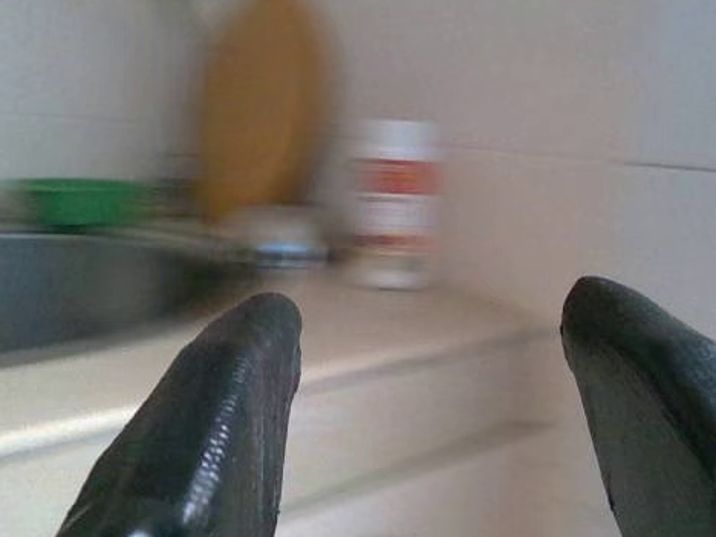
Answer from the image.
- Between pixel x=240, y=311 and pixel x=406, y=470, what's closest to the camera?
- Pixel x=240, y=311 is in front.
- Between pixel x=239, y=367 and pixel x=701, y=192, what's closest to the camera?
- Pixel x=239, y=367 is in front.
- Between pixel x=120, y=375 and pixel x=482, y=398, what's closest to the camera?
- Pixel x=120, y=375 is in front.
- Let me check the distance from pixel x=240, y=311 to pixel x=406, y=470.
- The distance is about 316 mm.
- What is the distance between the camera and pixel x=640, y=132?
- Approximately 400 mm.
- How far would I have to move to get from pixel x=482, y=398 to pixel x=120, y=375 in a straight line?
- Roughly 229 mm.
